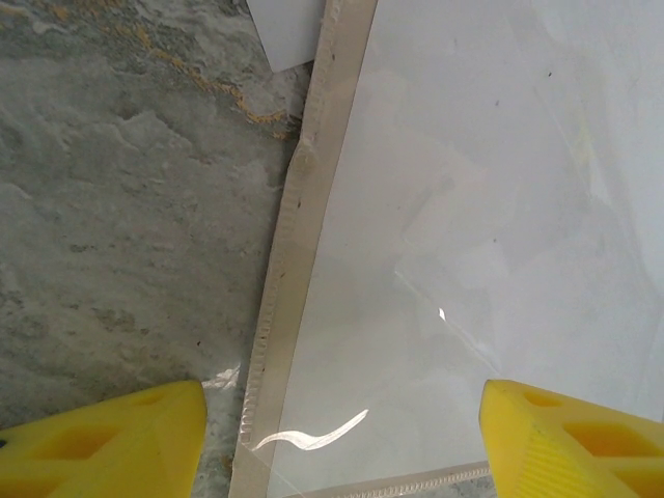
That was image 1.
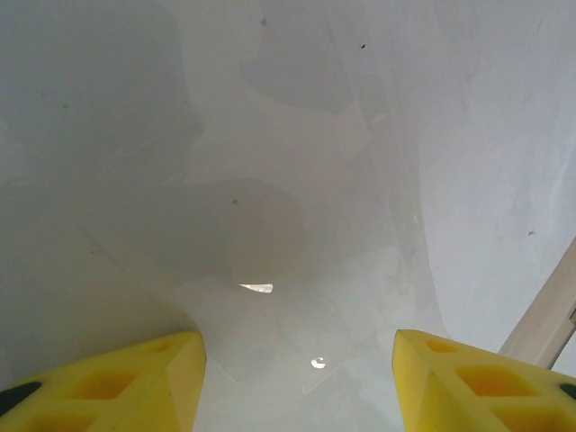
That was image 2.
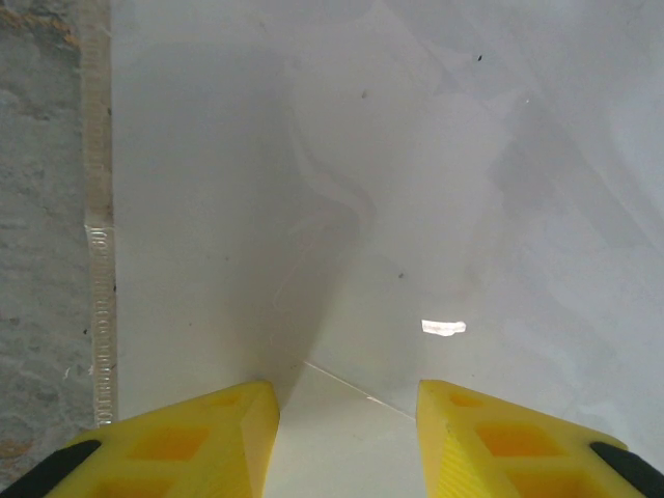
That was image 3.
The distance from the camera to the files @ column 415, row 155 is 9 cm.
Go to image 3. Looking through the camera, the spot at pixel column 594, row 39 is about 9 cm away.
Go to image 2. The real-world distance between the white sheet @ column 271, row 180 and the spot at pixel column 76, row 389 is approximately 6 cm.
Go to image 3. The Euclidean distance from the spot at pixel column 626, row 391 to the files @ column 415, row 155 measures 10 cm.
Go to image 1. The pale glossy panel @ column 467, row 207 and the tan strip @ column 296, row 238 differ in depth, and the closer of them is the tan strip.
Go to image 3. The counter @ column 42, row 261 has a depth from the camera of 7 cm.
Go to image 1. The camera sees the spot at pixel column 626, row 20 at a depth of 13 cm.
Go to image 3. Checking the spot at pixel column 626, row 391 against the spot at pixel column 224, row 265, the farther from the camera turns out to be the spot at pixel column 626, row 391.
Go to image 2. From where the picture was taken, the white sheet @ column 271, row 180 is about 9 cm away.
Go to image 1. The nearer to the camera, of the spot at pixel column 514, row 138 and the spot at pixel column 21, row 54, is the spot at pixel column 21, row 54.
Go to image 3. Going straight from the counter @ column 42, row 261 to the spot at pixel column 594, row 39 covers 12 cm.
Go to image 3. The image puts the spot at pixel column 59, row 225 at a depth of 7 cm.
